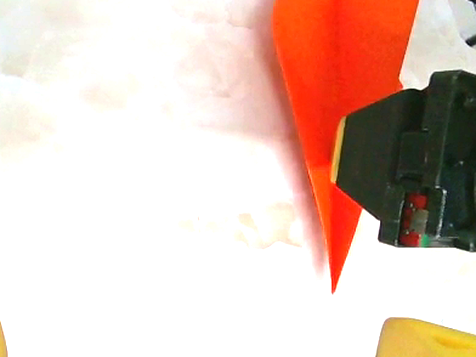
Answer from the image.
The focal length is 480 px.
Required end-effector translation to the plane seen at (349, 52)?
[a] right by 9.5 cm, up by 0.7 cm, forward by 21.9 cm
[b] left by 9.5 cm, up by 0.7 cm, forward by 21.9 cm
a
